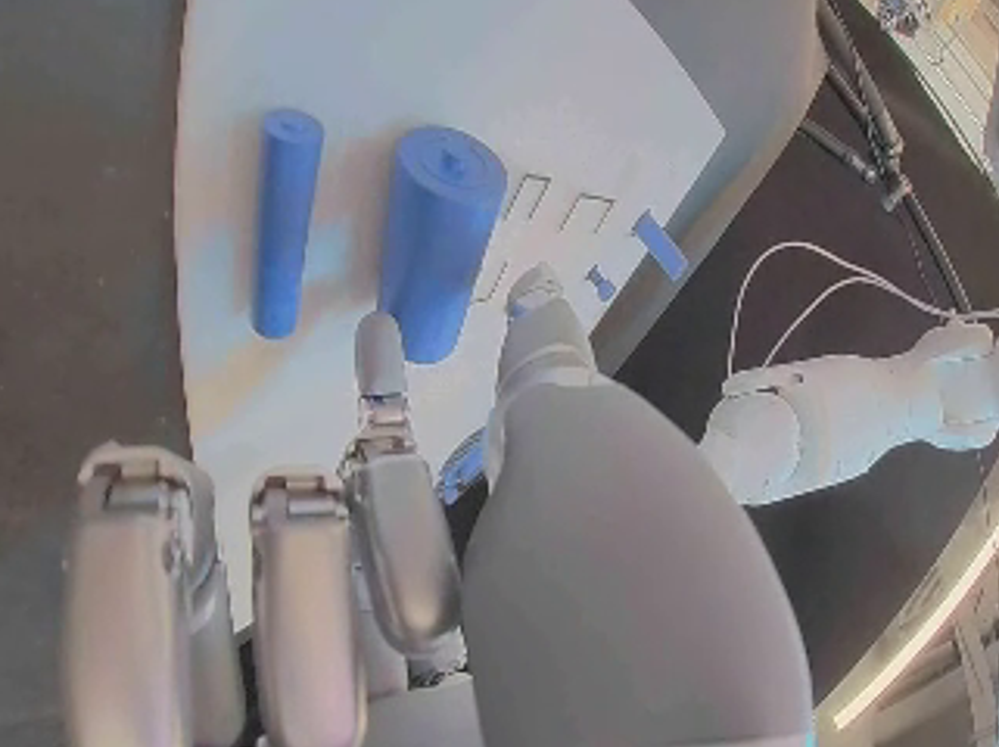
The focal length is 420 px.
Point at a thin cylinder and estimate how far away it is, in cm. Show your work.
Pixel: (284, 216)
Edges: (281, 338), (293, 111)
Size in the image = √((293 − 281)² + (338 − 111)²) = 227 px
Physical size ≈ 5.0 cm
Distance = focal length × physical size / size in the image = 420 × 5.0 / 227 = 9.3 cm
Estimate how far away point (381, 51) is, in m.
0.087
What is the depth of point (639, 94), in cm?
17.2
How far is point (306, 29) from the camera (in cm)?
7.2
